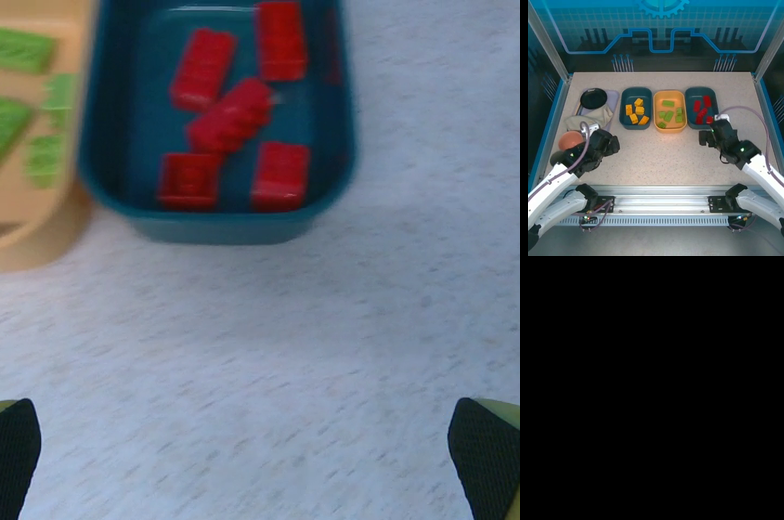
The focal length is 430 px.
The orange-yellow tray at (10, 244) or the spot at pixel (514, 26): which one is nearer the camera? Answer: the orange-yellow tray at (10, 244)
What's the distance to the spot at pixel (61, 196) from the camera position? Answer: approximately 9.1 inches
Does the spot at pixel (418, 464) or the spot at pixel (386, 129) sit farther from the camera? Answer: the spot at pixel (386, 129)
How far is the spot at pixel (344, 485) from where the picture was taken? Answer: approximately 9.7 inches
What's the range from the camera to the spot at pixel (355, 343)? Answer: approximately 10.8 inches
what depth is the spot at pixel (127, 61) at Answer: approximately 12.7 inches
